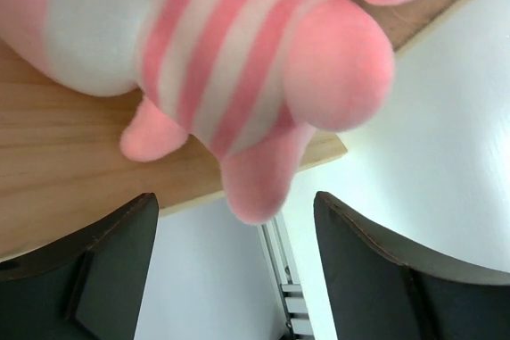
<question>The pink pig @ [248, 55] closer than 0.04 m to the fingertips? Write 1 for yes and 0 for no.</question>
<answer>0</answer>
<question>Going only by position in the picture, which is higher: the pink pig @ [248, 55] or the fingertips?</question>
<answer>the pink pig @ [248, 55]</answer>
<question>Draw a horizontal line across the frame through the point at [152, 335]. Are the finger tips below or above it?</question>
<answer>above</answer>
